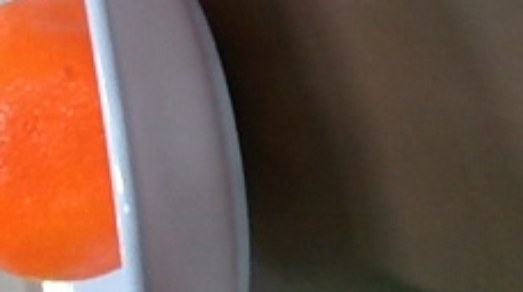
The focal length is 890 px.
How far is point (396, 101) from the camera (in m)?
0.161
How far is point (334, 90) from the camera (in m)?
0.180
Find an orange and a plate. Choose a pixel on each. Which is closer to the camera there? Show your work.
Orange: at (28, 138), depth ≈ 20.2 cm
Plate: at (158, 71), depth ≈ 16.6 cm
Depths: 16.6 < 20.2
Closer to the camera: plate
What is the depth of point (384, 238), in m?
0.176
